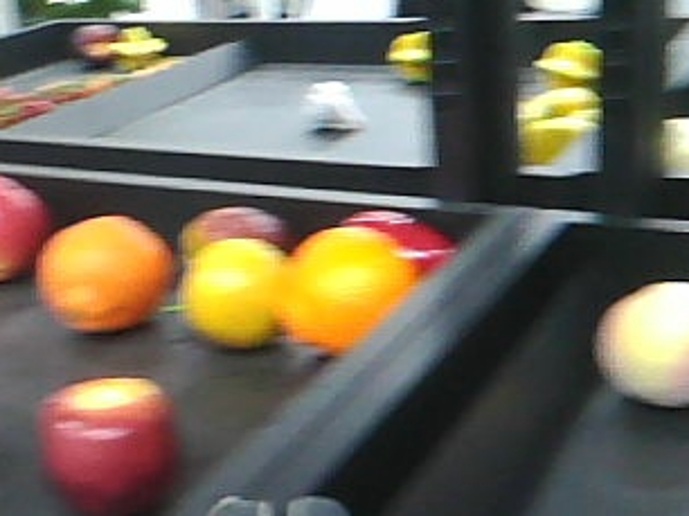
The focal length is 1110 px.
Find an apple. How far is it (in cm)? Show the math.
Pixel: (104, 429)
Endpoints: (40, 460), (176, 437)
Apparent span = √((176 − 40)² + (460 − 437)²) = 138 px
Real span ≈ 7.7 cm
Distance from the camera = focal length × real span ÷ apparent span = 1110 × 7.7 ÷ 138 = 61.9 cm
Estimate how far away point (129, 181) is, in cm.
106.0
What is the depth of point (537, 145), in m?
1.178
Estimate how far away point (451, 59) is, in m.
0.884
